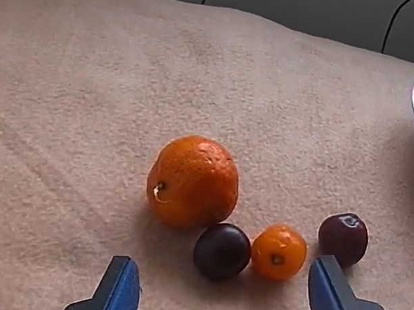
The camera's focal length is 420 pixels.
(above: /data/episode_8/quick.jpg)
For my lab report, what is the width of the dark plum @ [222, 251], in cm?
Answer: Around 2.4 cm
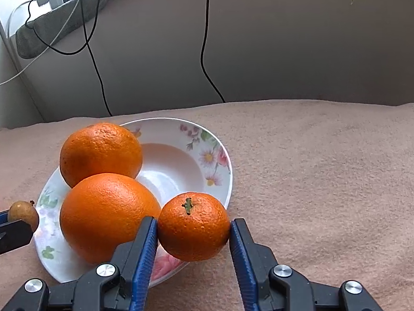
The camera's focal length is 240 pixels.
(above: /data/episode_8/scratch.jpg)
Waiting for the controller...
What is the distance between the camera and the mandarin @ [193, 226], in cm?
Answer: Around 10.8 cm
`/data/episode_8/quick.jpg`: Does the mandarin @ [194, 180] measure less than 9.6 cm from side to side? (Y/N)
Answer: Y
